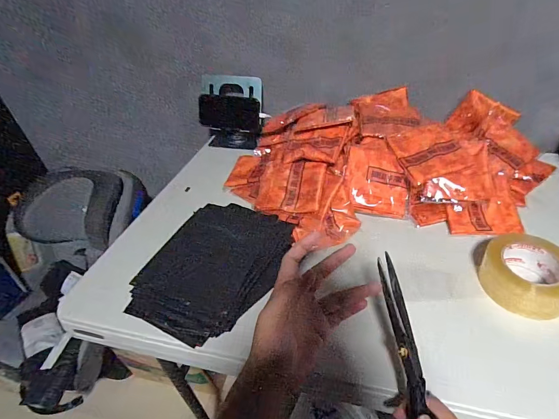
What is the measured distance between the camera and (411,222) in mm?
603

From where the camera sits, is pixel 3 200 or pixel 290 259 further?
pixel 3 200

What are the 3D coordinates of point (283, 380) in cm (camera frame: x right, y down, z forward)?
(0.5, 19.1, 37.3)

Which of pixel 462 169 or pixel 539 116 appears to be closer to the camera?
pixel 462 169

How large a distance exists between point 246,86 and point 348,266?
0.517m

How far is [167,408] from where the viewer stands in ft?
3.949

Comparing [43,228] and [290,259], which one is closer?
[290,259]

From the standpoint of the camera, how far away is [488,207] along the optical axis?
22.84 inches

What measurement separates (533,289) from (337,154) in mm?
388

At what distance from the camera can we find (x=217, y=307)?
0.467 meters

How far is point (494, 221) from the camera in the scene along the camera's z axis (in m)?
0.560

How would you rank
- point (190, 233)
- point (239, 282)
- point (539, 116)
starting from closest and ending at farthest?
point (239, 282) → point (190, 233) → point (539, 116)

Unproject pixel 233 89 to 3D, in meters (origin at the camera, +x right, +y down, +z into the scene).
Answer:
(-0.109, -0.292, 0.820)

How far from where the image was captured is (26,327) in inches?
43.70

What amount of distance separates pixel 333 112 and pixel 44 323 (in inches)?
44.45

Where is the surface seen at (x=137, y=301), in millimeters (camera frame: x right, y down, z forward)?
(-201, 132, 498)

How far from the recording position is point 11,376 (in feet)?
4.172

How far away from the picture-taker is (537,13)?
0.599 meters

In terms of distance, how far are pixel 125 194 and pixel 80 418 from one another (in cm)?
69.7

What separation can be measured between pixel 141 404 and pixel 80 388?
203 millimetres

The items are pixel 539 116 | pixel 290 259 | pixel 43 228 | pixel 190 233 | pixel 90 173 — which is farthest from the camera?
pixel 43 228

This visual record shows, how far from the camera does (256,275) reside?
507 millimetres

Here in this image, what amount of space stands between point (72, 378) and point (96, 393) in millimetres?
113
